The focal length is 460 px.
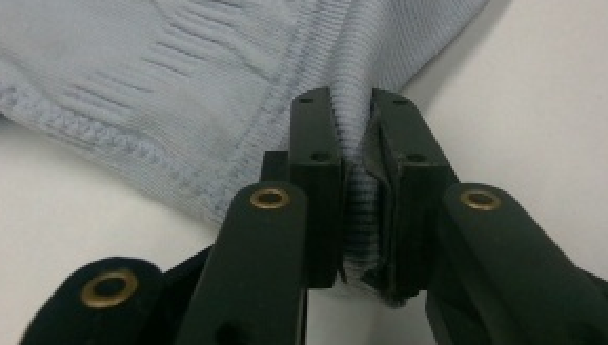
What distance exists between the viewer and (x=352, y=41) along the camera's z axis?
10.5 cm

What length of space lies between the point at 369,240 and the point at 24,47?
106 mm

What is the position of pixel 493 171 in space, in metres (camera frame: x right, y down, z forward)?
(0.045, 0.000, 0.108)

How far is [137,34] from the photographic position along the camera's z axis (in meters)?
0.125

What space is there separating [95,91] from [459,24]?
94mm

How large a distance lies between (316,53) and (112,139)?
0.173ft

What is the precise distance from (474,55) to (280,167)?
6.6 cm

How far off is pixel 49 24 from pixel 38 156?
0.038 meters

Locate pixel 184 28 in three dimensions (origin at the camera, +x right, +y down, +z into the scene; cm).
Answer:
(-3.2, -3.9, 12.3)

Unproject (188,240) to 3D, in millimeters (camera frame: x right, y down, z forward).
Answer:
(-26, 15, 103)

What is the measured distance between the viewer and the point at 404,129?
8.8 cm

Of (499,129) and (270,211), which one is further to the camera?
(499,129)

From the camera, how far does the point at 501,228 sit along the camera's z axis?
0.216 ft

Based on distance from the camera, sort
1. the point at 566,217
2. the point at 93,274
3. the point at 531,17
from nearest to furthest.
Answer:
the point at 93,274
the point at 566,217
the point at 531,17

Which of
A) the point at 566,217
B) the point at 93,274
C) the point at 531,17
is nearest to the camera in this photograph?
the point at 93,274

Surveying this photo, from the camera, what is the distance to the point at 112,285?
63mm

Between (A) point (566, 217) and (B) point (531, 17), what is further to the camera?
(B) point (531, 17)

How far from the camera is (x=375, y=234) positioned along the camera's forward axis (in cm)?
9.1

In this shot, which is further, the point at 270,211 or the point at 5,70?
the point at 5,70

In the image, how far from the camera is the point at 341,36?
4.24 inches

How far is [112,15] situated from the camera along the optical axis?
0.129m

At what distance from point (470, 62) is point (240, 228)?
0.270 feet

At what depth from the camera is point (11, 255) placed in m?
0.118
